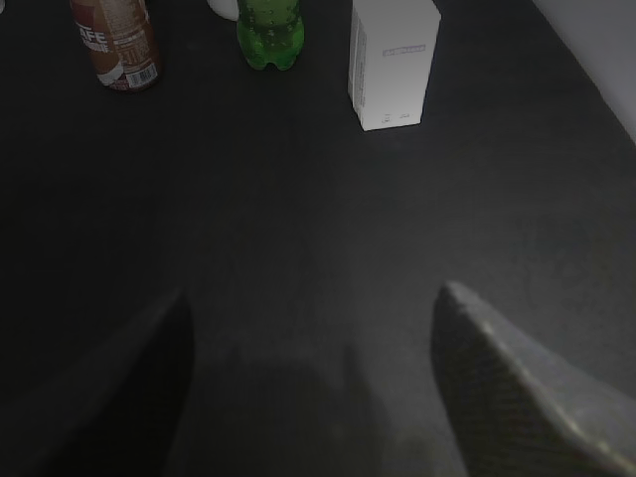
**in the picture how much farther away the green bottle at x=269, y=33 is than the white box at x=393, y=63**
7 cm

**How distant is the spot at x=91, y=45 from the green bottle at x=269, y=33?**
14 cm

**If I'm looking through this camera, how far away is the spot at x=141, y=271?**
31 cm

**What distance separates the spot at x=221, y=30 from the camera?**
47 cm

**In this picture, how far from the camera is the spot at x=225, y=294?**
30 cm

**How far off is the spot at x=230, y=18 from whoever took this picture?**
47 cm

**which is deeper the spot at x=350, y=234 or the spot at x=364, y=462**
the spot at x=350, y=234

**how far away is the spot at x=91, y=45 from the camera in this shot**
37 cm

